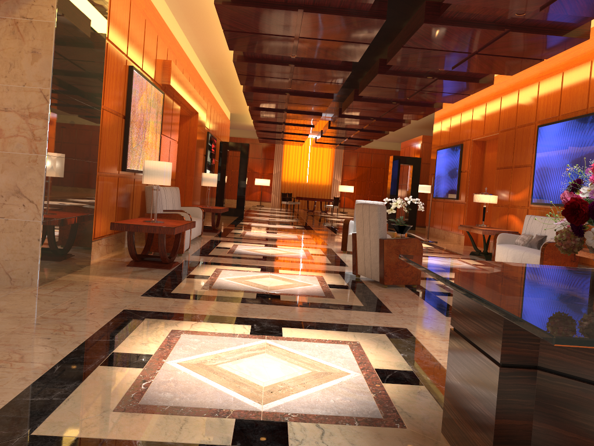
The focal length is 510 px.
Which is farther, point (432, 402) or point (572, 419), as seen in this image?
point (432, 402)

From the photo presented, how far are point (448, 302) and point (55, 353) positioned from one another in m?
3.89

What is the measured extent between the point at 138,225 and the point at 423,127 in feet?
60.1

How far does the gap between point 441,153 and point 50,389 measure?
13666 millimetres

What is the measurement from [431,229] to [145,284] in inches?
466

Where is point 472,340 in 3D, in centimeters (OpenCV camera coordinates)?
(71, 56, 209)

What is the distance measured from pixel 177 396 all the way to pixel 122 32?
5444 millimetres

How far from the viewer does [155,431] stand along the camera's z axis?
2167 millimetres

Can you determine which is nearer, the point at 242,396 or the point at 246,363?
the point at 242,396

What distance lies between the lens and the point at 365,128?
1718 cm

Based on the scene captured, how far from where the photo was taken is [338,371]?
10.0 feet

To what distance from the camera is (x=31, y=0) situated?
181 inches

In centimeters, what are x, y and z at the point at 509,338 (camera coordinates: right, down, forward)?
(76, 49, 184)

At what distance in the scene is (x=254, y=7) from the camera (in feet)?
21.0

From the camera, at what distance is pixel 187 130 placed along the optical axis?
12.4m

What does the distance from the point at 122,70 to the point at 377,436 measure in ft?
19.4

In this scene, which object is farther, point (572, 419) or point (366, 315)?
point (366, 315)

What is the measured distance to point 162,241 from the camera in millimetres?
5916

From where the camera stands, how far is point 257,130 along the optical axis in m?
20.8

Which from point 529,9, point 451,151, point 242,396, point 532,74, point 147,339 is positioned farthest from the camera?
point 451,151

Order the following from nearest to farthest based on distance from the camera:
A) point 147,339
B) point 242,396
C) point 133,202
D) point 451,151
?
1. point 242,396
2. point 147,339
3. point 133,202
4. point 451,151

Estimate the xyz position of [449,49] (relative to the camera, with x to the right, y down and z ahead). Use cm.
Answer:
(223, -224, 753)

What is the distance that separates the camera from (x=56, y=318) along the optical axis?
3.71m
